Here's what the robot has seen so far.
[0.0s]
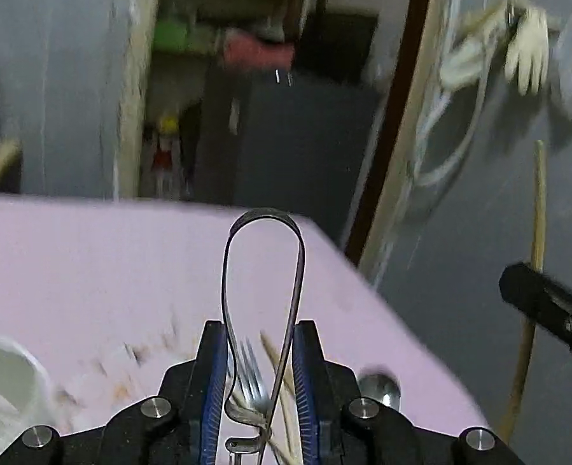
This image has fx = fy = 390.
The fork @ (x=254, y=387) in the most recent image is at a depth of 279 mm.
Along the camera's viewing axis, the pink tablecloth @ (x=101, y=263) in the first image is 364 mm out.
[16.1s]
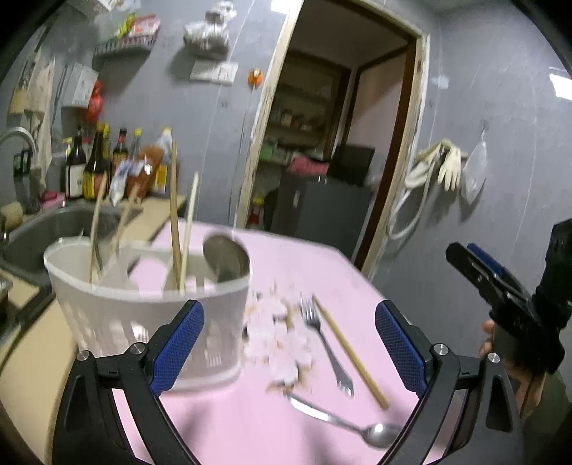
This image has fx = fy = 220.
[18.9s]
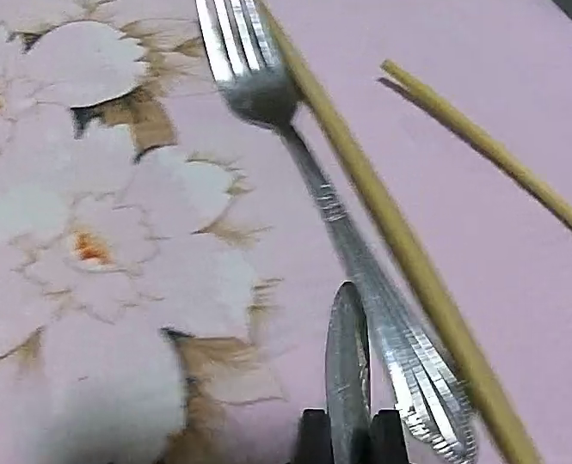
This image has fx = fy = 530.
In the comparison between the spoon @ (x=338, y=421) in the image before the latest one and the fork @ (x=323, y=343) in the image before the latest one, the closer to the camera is the spoon.
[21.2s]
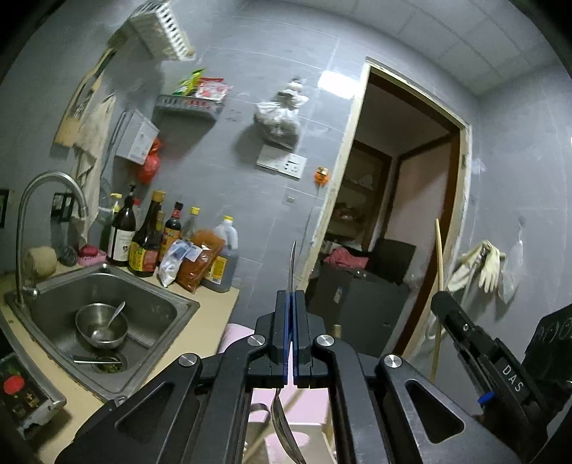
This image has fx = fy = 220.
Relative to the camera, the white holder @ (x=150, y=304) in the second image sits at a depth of 114 mm.
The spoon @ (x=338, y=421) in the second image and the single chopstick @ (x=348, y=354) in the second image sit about 108 mm from each other.
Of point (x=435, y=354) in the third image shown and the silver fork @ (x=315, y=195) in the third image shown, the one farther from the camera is the silver fork @ (x=315, y=195) in the third image shown.
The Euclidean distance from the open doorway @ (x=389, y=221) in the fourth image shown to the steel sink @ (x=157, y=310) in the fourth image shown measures 1980 mm.
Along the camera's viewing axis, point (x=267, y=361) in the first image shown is 311 mm out.
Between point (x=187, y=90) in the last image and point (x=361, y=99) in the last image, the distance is 733 mm.
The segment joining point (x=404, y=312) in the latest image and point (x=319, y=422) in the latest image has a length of 1399 mm.
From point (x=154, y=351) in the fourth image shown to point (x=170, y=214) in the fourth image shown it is 585 mm.
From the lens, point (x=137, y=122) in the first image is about 742 mm away.
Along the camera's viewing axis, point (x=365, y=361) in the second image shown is 254 mm out.
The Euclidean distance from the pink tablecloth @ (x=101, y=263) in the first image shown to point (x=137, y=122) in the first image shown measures 474 mm.
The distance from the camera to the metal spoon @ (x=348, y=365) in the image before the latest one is 126 mm.
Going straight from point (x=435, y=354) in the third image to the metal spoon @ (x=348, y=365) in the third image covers 26 mm.
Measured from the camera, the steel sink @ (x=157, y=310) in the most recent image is 509 mm away.
